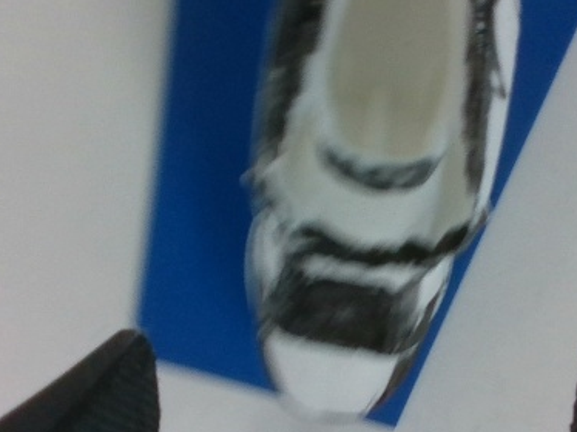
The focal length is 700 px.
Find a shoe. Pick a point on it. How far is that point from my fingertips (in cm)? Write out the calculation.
Where the fingertips would meet: pixel (358, 392), depth ~ 11.9 cm
Shoe: pixel (350, 280), depth ~ 16.4 cm
Forward = object depth - fingertip depth = 16.4 - 11.9 = 4.5 cm
Right of the fingertips ~ 0.1 cm
Down from the fingertips ~ -1.4 cm
Total distance = sqrt(forward**2 + right**2 + down**2) = sqrt(4.5**2 + 0.1**2 + (-1.4)**2) = 4.7 cm
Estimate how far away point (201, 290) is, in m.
0.226
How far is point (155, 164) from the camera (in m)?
0.207
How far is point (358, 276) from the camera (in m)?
0.164
